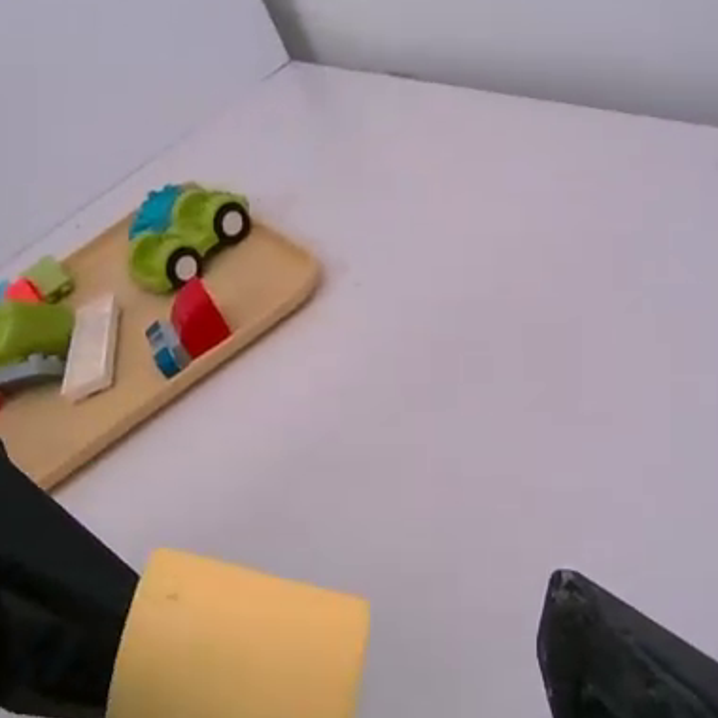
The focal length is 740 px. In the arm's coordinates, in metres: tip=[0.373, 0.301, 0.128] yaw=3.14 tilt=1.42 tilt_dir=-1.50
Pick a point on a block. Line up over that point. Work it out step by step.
Block: pixel (240, 666)
Spot straight below the gripper: (267, 629)
Offset right in the picture: about -0.005 m
Offset up in the picture: about -0.003 m
Picture right, in the arm's axes = (cos(yaw), sin(yaw)) = (cos(3.14), sin(3.14)) = (-1.000, 0.002)
Picture up, in the arm's axes = (-sin(yaw), cos(yaw)) = (-0.002, -1.000)
Move = offset right * picture right + offset up * picture up = -0.005 * (-1.000, 0.002) + (-0.003) * (-0.002, -1.000) = (0.005, 0.003) m
New position = tip + move = (0.373, 0.301) + (0.005, 0.003) = (0.378, 0.304) m
Length of the move = sqrt(0.005^2 + 0.003^2) = 0.006 m
Lined up already (within 0.02 m)? 0.006 < 0.02, so yes
